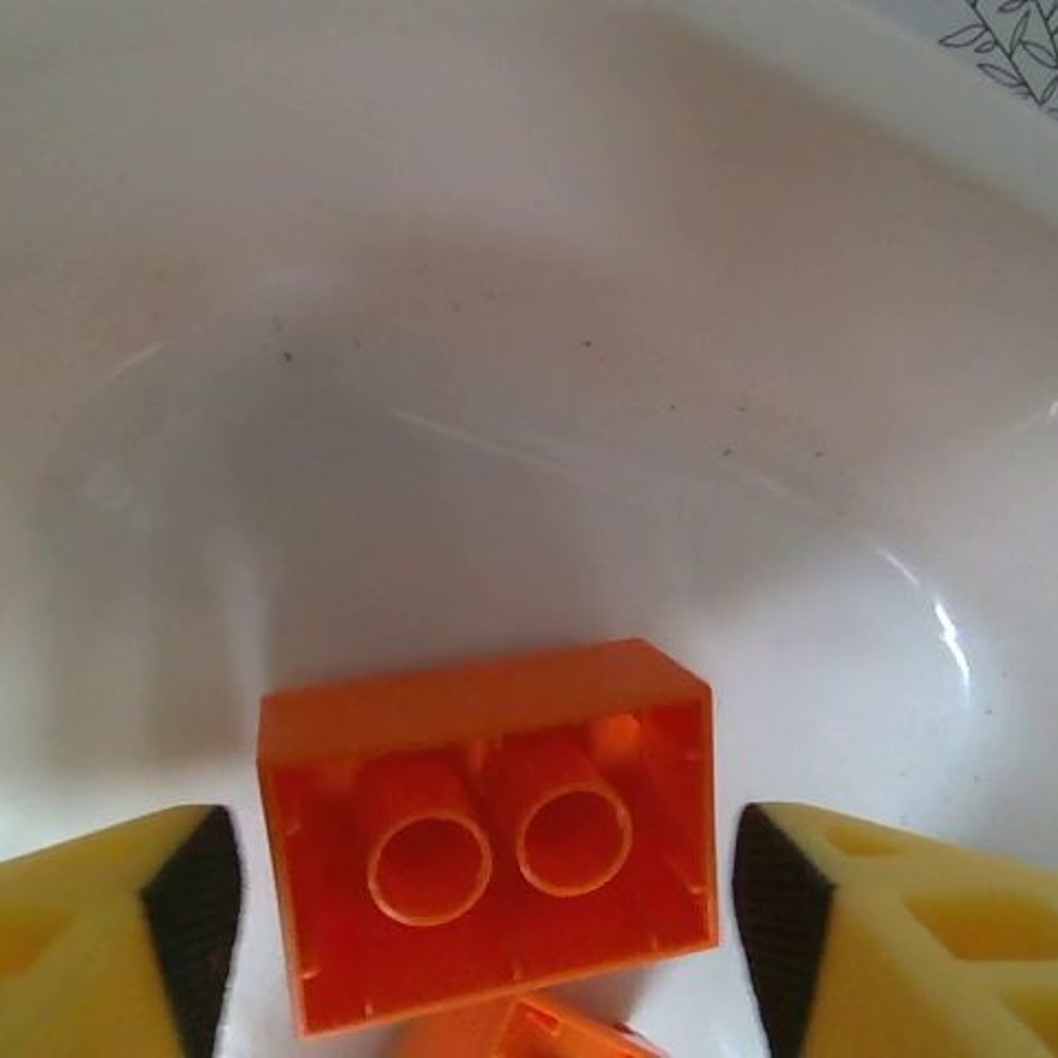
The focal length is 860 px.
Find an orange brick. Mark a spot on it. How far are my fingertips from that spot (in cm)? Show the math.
Where the fingertips would meet: at (486, 844), depth ≈ 9.4 cm
Orange brick: at (497, 847), depth ≈ 9.2 cm
Ahead = object depth - fingertip depth = 9.2 - 9.4 = -0.2 cm
Right of the fingertips ≈ 0.1 cm
Down from the fingertips ≈ 0.0 cm
Total distance = √(ahead² + right² + down²) = √((-0.2)² + 0.1² + 0.0²) = 0.2 cm
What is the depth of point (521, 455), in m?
0.10
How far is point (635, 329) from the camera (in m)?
0.10
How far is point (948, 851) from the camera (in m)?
0.07
